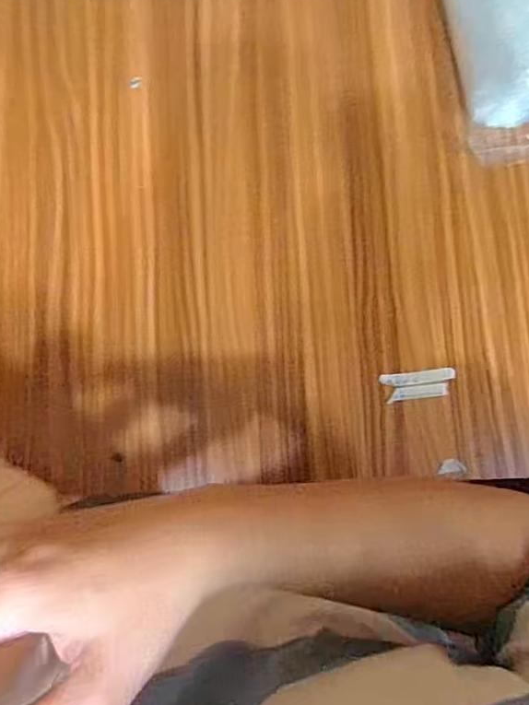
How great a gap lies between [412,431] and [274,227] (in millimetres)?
257

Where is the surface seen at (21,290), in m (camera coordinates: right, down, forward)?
(-0.256, -0.066, 0.592)

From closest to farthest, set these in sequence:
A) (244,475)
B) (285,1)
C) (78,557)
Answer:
(78,557) → (244,475) → (285,1)

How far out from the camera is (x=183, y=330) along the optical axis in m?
0.589

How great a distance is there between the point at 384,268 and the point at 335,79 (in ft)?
0.738

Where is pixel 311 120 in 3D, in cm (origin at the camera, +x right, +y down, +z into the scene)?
(5.2, -25.8, 62.5)

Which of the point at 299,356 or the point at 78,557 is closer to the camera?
the point at 78,557

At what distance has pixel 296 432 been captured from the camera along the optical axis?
0.580m

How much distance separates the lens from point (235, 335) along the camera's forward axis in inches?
23.17

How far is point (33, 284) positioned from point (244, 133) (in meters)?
0.280

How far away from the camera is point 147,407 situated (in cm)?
57.8

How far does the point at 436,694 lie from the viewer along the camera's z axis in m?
0.245

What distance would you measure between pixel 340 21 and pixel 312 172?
7.37 inches

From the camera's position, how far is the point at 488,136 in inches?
24.64

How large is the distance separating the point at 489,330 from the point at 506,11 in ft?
1.041

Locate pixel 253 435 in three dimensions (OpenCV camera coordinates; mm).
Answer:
(-11, 83, 578)

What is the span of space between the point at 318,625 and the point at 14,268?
0.461 metres

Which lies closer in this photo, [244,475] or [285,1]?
[244,475]

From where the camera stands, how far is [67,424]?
1.871 feet

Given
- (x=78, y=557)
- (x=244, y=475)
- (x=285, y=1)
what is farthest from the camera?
(x=285, y=1)

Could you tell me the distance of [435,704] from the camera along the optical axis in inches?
9.35

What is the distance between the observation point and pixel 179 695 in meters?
0.300
